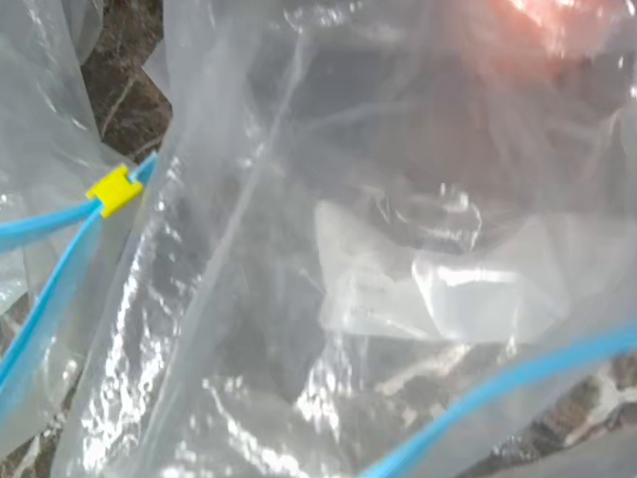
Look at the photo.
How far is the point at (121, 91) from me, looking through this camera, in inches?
Roughly 13 in.
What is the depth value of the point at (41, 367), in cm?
Somewhere near 21 cm.
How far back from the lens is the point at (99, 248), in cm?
Maybe 20 cm.
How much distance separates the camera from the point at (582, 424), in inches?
The camera is 7 in from the point at (582, 424).
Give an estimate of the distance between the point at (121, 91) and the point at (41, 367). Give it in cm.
15 cm
